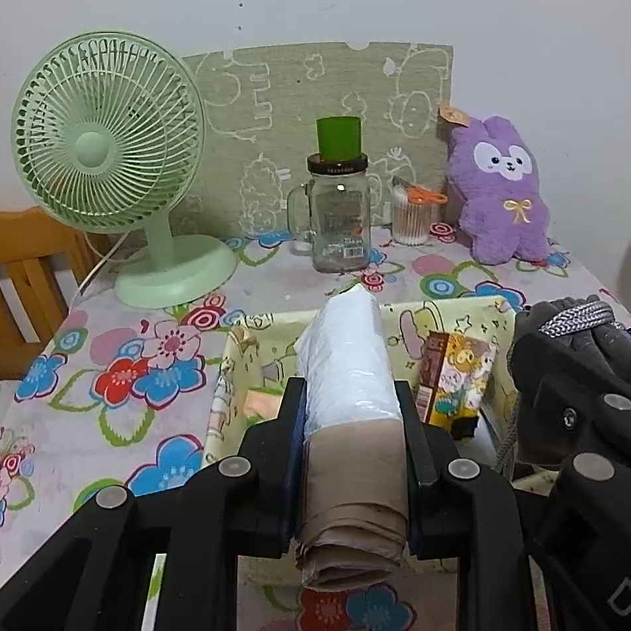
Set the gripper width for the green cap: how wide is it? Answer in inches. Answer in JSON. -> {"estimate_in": 1.9}
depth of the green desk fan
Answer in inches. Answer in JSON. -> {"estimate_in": 11.7}
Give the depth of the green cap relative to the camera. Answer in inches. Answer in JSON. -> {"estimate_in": 16.9}
